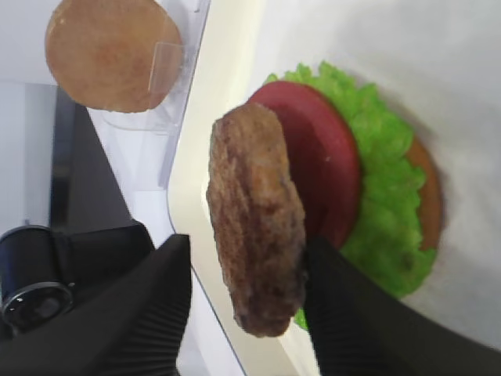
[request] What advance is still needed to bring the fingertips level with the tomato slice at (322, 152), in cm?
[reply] The tomato slice at (322, 152) is 3.6 cm ahead.
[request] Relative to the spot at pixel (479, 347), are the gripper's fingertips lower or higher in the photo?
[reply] The gripper's fingertips are higher in the photo.
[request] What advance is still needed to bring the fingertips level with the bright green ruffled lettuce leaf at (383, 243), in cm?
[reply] The bright green ruffled lettuce leaf at (383, 243) is 1.4 cm ahead.
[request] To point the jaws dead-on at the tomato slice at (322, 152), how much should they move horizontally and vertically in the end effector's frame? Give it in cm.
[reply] The alignment correction needed for the tomato slice at (322, 152) in gripper coordinates is 2.8 cm right and 2.2 cm up.
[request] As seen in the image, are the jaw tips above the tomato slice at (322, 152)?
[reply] No.
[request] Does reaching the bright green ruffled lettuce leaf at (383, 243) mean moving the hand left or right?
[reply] From what I can see, right.
